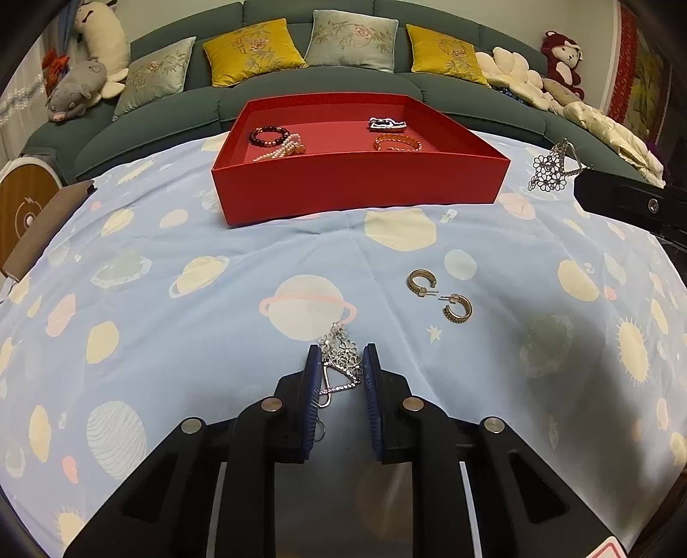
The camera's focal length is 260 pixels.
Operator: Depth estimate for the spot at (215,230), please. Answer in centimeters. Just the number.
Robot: 18.4
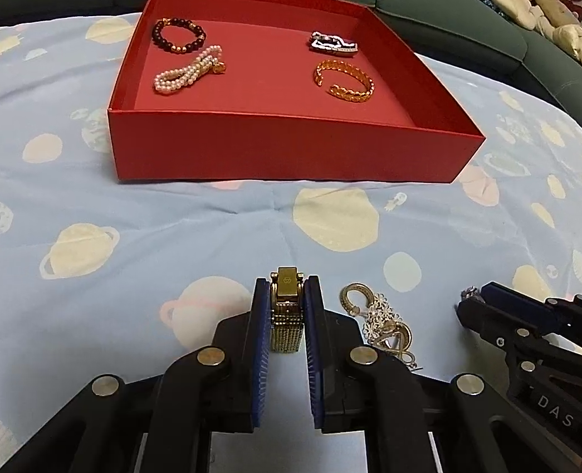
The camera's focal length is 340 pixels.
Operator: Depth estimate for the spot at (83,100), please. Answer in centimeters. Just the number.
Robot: 20.5
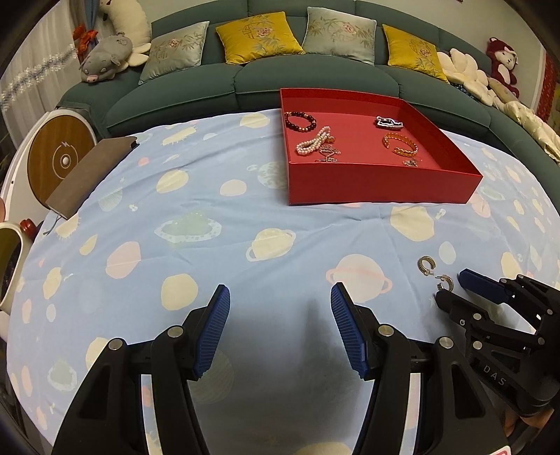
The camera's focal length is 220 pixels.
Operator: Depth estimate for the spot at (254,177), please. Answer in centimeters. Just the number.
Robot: 23.8
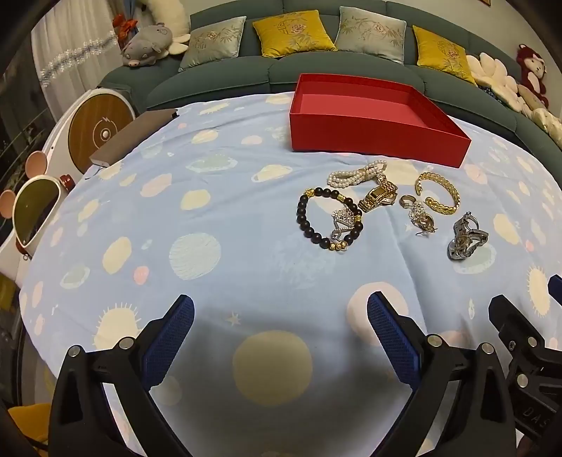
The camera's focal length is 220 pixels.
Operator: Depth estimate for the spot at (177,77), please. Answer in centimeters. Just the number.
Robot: 84.9
